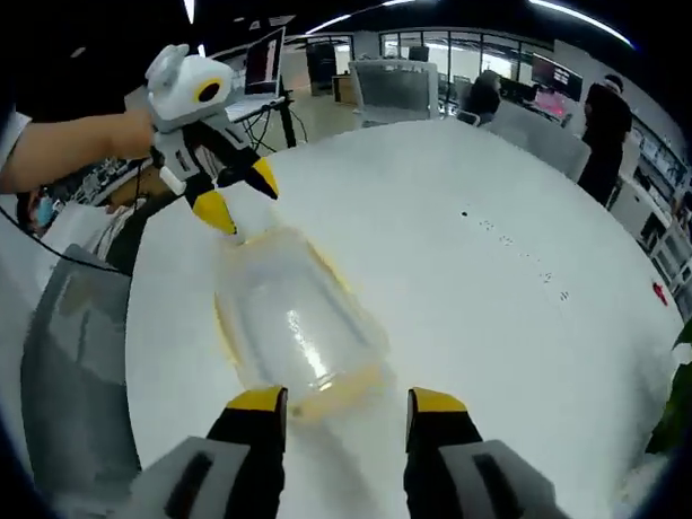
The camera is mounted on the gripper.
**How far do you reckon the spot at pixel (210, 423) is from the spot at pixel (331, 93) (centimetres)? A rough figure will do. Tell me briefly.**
Around 531 centimeters, point to point.

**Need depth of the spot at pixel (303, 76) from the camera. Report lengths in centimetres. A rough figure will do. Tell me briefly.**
I'd say 370 centimeters.

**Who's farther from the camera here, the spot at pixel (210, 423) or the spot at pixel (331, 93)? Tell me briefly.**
The spot at pixel (331, 93) is deeper.

